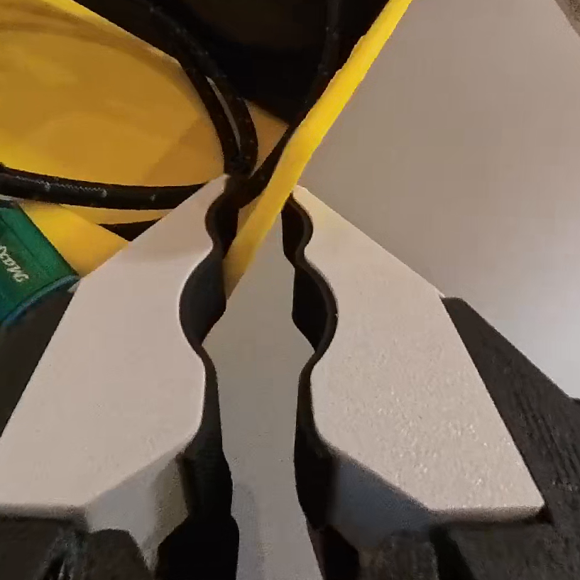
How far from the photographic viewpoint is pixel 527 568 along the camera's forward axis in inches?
2.48

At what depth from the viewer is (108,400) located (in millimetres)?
78

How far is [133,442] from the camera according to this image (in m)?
0.073

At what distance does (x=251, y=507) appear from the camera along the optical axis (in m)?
0.166

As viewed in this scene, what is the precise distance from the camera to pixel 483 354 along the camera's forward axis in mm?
87

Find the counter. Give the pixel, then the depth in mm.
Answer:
[502,145], 305 mm

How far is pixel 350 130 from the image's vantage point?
0.273m

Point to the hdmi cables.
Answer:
(244, 116)

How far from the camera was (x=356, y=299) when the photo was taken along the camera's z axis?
9.6 cm
